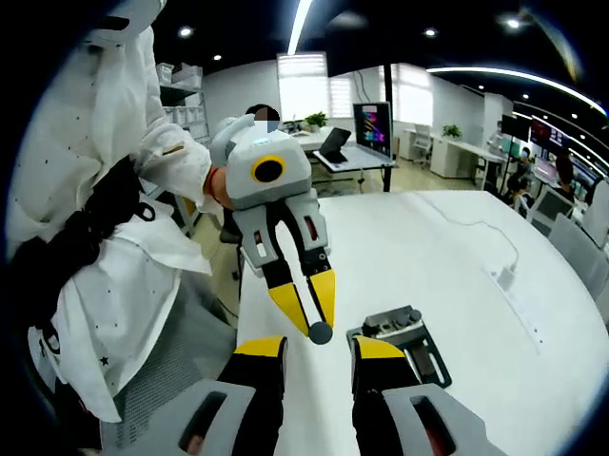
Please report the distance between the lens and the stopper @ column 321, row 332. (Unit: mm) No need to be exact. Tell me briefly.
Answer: 141 mm or so.
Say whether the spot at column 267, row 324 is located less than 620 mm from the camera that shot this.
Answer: yes
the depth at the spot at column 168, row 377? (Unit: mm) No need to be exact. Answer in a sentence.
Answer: It's roughly 163 mm from the lens.
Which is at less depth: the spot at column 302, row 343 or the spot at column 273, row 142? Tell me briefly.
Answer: Going with the spot at column 273, row 142.
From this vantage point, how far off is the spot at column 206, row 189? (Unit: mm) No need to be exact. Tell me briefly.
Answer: Depth: 248 mm.
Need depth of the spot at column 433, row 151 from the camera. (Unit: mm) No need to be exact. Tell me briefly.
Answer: Maybe 3035 mm.
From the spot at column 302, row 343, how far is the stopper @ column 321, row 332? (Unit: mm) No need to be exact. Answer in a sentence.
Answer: That's roughly 179 mm.
